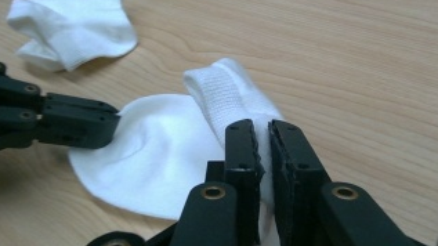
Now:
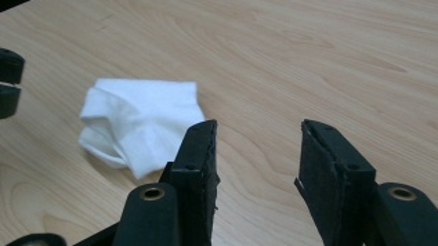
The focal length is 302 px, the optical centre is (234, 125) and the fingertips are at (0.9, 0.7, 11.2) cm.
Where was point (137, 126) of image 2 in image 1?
[64, 29]
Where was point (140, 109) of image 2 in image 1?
[67, 17]
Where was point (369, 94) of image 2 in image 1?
out of view
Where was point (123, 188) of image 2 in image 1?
[60, 85]
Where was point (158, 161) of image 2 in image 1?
[85, 53]
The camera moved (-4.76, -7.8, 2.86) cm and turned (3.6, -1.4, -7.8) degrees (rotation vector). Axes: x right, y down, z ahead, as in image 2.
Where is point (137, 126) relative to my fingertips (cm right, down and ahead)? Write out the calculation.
Same point in image 1: (64, 29)
Lens distortion: small
With the camera's turn undone = (64, 29) rotated by (-3.6, 1.4, 7.8) degrees = (90, 30)
Parallax in y = 30 - 126 = -96 px
Pixels from centre = 30 - 125 = -95 px
Depth = (focal length * move down - pixels from centre * move ahead) / parallax = (302 * (-7.8) - (-95) * 2.86) / (-96) = (-2355.6 - (-271.7)) / (-96) = -2083.9 / (-96) = 21.7 cm
Right of the camera = (x - centre x) * depth / focal length = (137 - 234) * 21.7 / 302 = -7.0 cm
Down from the camera = (y - centre y) * depth / focal length = (126 - 125) * 21.7 / 302 = 0.1 cm
Offset = (right, down, depth) - fingertips = (-7.0, 0.1, 21.7) - (0.9, 0.7, 11.2) = (-7.9, -0.6, 10.5) cm
Is that point where the fingertips would close? no
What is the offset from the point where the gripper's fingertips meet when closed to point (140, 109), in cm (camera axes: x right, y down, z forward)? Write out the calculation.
Same point in image 1: (67, 17)
Lens distortion: small
With the camera's turn undone = (67, 17) rotated by (-3.6, 1.4, 7.8) degrees = (94, 19)
Parallax in y = 19 - 109 = -90 px
Pixels from centre = 19 - 125 = -106 px
Depth = (focal length * move down - pixels from centre * move ahead) / parallax = (302 * (-7.8) - (-106) * 2.86) / (-90) = (-2355.6 - (-303.16)) / (-90) = -2052.44 / (-90) = 22.8 cm
Right of the camera = (x - centre x) * depth / focal length = (140 - 234) * 22.8 / 302 = -7.1 cm
Down from the camera = (y - centre y) * depth / focal length = (109 - 125) * 22.8 / 302 = -1.2 cm
Offset = (right, down, depth) - fingertips = (-7.1, -1.2, 22.8) - (0.9, 0.7, 11.2) = (-8.0, -1.9, 11.6) cm
Is that point where the fingertips would close? no
